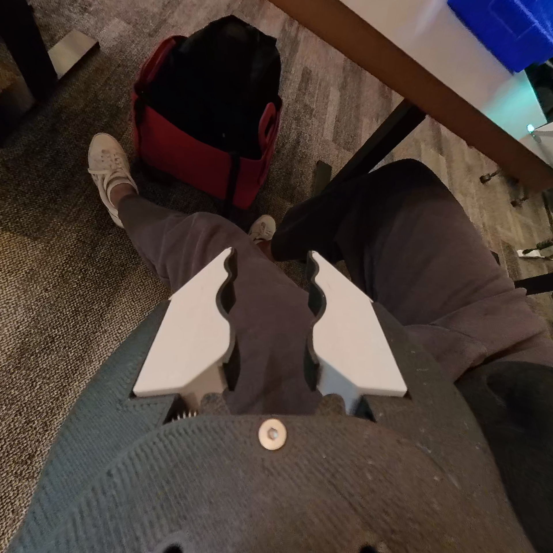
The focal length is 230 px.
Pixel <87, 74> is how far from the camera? Around 82.7 centimetres
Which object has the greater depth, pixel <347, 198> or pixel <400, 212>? Pixel <347, 198>
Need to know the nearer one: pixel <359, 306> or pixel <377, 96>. Pixel <359, 306>
